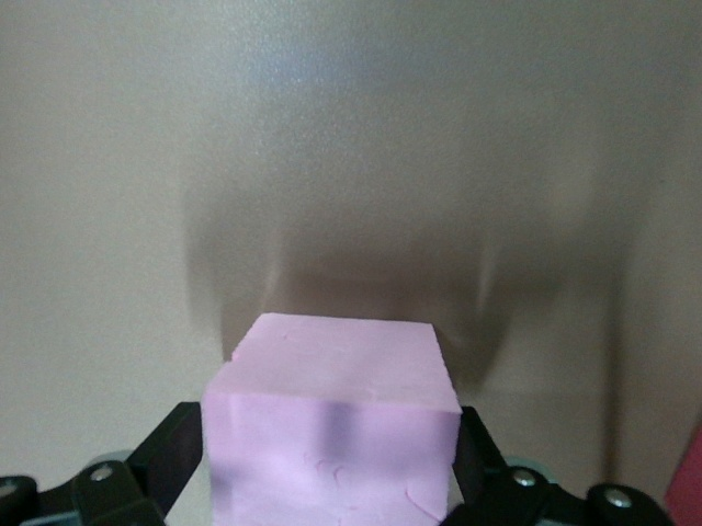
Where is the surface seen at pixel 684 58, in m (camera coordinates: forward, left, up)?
(0.130, -0.102, 0.064)

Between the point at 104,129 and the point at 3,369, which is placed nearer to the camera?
the point at 104,129

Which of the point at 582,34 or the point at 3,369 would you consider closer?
the point at 582,34

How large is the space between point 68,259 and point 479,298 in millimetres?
153

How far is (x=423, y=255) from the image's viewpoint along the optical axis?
149 mm

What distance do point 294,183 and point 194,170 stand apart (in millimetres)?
36

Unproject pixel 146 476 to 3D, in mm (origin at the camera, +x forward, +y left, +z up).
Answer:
(113, 56, -56)

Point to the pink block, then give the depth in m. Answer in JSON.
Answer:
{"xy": [335, 427], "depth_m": 0.109}

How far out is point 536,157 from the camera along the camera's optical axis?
140mm

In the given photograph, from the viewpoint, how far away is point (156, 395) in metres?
0.170

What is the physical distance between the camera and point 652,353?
0.152 metres

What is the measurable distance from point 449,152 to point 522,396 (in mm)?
94

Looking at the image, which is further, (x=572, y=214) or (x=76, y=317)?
(x=76, y=317)

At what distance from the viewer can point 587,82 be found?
0.133 metres

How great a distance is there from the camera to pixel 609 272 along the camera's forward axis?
146 mm

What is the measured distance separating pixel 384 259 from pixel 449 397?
56 millimetres

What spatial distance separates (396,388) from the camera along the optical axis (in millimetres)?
114

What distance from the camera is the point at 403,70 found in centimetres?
13.6
